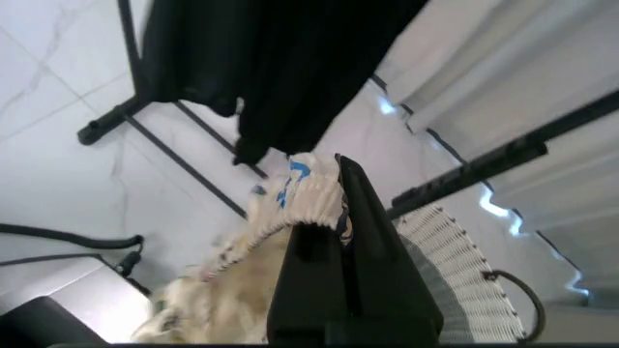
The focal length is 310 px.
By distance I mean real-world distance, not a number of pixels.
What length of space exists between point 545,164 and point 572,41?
0.466m

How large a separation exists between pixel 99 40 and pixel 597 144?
1.625 metres

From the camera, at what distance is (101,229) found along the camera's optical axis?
80.7cm

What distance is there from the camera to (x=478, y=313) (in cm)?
70.1

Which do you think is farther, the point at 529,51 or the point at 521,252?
the point at 521,252

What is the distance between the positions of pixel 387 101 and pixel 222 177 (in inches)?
30.91

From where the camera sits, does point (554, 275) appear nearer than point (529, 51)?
No

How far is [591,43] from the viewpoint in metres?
0.844

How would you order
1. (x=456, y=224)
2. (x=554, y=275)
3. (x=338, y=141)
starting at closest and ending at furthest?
1. (x=456, y=224)
2. (x=338, y=141)
3. (x=554, y=275)

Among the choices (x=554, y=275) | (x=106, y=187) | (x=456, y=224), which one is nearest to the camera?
(x=456, y=224)

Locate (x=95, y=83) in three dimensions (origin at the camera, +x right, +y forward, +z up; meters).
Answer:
(-0.640, 0.936, 0.275)

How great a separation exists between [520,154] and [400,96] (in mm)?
957

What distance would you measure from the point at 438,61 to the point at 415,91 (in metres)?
0.147

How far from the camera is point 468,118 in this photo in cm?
123.3

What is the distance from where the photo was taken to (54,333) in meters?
0.517

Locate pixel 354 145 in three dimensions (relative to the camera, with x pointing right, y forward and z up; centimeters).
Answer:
(18.1, 121.6, 11.3)

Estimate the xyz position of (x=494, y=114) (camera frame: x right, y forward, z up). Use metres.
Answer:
(0.695, 1.158, 0.224)

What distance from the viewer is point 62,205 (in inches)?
31.27

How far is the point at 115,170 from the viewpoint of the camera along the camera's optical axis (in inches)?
34.23

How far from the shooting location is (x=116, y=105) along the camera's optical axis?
90.7 cm

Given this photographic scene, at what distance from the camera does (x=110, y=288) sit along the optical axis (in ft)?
1.855

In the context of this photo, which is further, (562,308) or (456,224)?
(562,308)

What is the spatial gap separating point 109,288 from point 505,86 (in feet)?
4.126
